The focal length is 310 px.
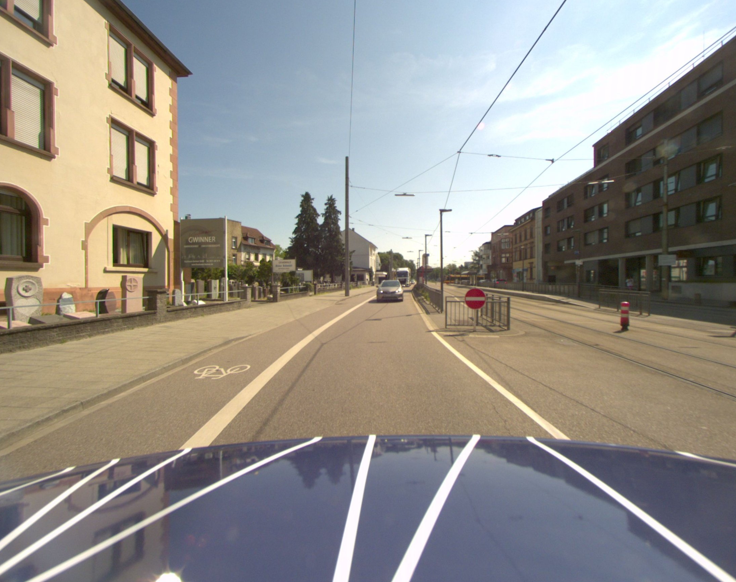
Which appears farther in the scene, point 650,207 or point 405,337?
point 650,207

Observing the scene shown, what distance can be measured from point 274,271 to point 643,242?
3331 centimetres

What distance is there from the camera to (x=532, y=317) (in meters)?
13.2

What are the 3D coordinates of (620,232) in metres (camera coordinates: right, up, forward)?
(26.10, 6.04, 31.17)

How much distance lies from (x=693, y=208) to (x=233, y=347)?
32730 mm

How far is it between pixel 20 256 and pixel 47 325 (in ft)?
9.65

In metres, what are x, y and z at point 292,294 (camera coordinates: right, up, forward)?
(-5.09, -0.24, 20.92)

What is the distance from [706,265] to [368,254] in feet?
183

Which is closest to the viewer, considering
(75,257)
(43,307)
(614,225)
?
(43,307)

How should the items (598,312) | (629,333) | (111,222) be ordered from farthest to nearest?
(598,312) > (111,222) > (629,333)

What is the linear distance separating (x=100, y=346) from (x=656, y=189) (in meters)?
38.6

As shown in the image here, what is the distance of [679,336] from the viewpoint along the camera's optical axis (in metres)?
8.65

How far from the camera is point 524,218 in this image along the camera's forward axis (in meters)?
61.1

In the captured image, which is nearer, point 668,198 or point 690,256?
point 668,198

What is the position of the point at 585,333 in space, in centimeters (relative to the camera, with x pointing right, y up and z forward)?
(664, -128, 930)

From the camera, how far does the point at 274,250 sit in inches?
2573

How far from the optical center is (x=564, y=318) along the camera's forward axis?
41.1 feet

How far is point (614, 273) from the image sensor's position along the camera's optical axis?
34701 millimetres

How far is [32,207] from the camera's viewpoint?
28.6ft

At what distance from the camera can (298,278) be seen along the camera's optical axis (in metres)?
26.4

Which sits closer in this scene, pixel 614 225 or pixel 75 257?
pixel 75 257

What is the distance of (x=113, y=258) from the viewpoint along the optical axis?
1153cm

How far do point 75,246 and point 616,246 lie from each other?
41.8m
